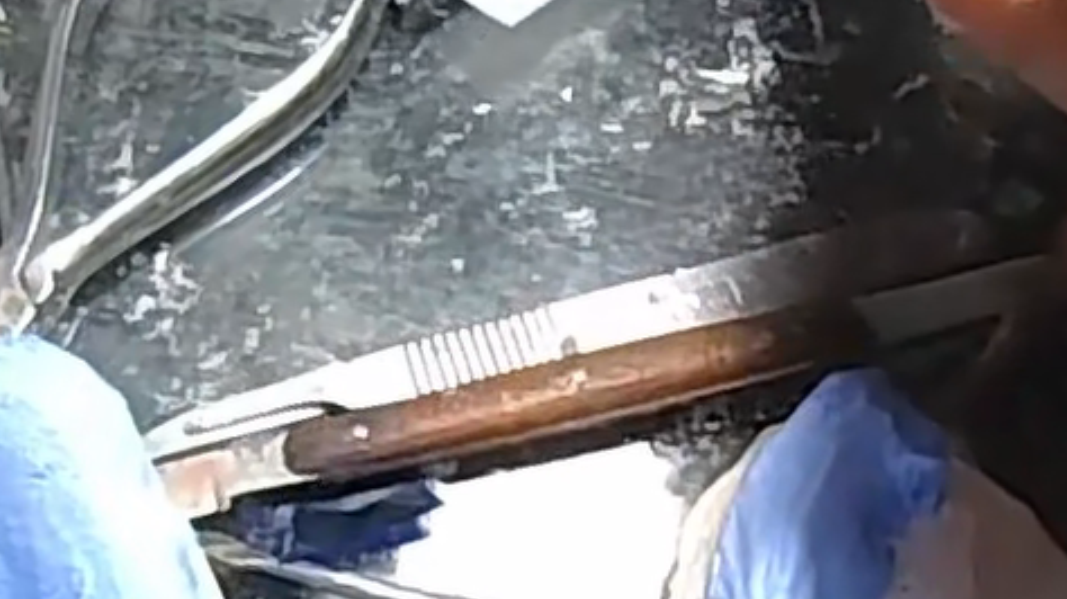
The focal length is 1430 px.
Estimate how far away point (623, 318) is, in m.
0.21
